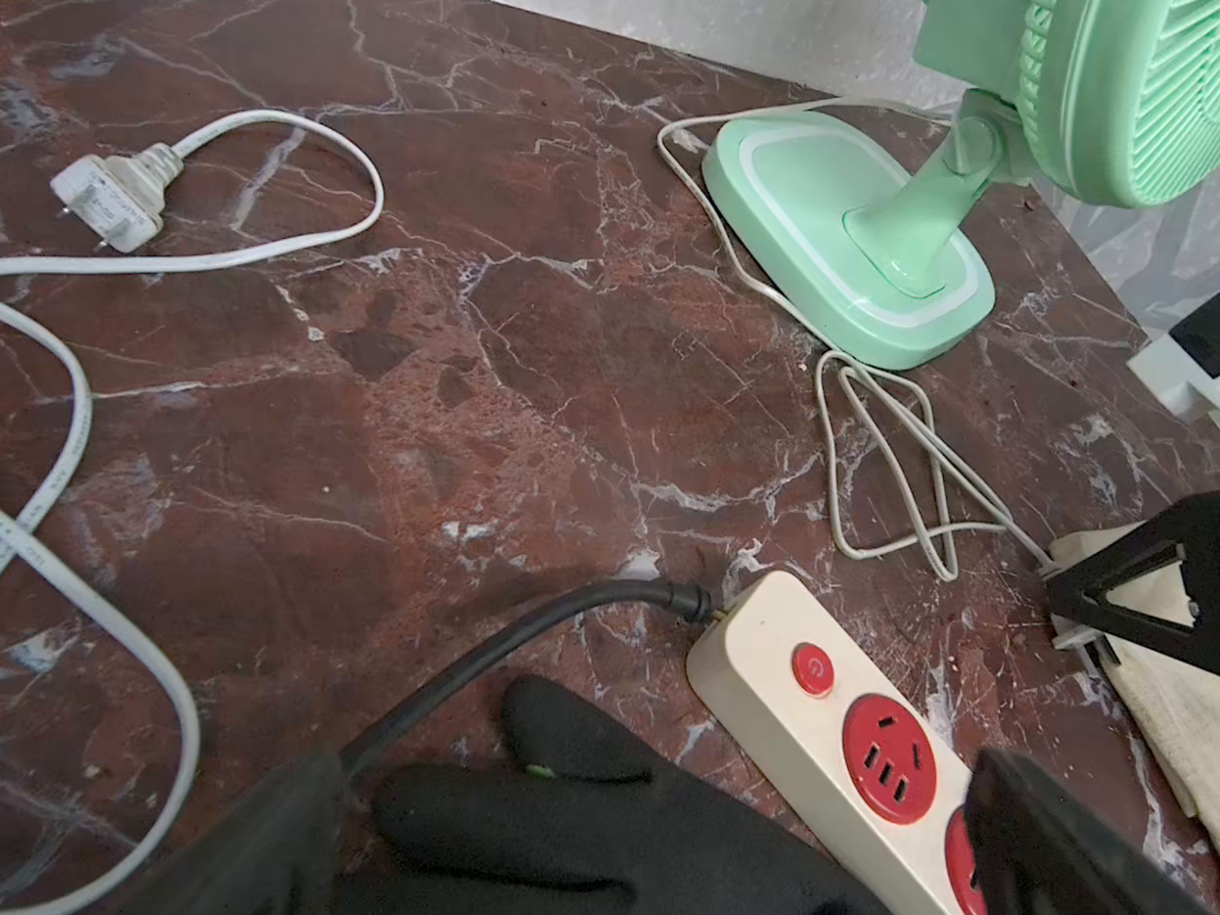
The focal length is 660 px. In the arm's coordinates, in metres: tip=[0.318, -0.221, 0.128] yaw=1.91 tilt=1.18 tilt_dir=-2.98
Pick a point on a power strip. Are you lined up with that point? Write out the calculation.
Power strip: pixel (815, 747)
Where the gripper would land, going straight down: (492, 874)
Gap right in the picture: about 0.096 m
Gap up in the picture: about 0.034 m
Picture right, in the arm's axes = (cos(yaw), sin(yaw)) = (cos(1.91), sin(1.91)) = (-0.333, 0.943)
Picture up, in the arm's axes = (-sin(yaw), cos(yaw)) = (-0.943, -0.333)
Move = gap right * picture right + gap up * picture up = 0.096 * (-0.333, 0.943) + 0.034 * (-0.943, -0.333) = (-0.064, 0.079) m
Goal = tip + move = (0.318, -0.221) + (-0.064, 0.079) = (0.254, -0.142) m
Length of the move = sqrt((-0.064)^2 + 0.079^2) = 0.102 m
Lined up (within 0.02 m)? 0.102 >= 0.02, so no
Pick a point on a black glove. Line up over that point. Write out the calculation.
Black glove: pixel (584, 878)
Where the gripper would land, going straight down: (492, 874)
Gap right in the picture: about 0.025 m
Gap up in the picture: about 0.000 m
Picture right, in the arm's axes = (cos(yaw), sin(yaw)) = (cos(1.91), sin(1.91)) = (-0.333, 0.943)
Picture up, in the arm's axes = (-sin(yaw), cos(yaw)) = (-0.943, -0.333)
Move = gap right * picture right + gap up * picture up = 0.025 * (-0.333, 0.943) + 0.000 * (-0.943, -0.333) = (-0.008, 0.024) m
Goal = tip + move = (0.318, -0.221) + (-0.008, 0.024) = (0.310, -0.197) m
Length of the move = sqrt((-0.008)^2 + 0.024^2) = 0.025 m
Already lined up (within 0.02 m)? 0.025 >= 0.02, so no
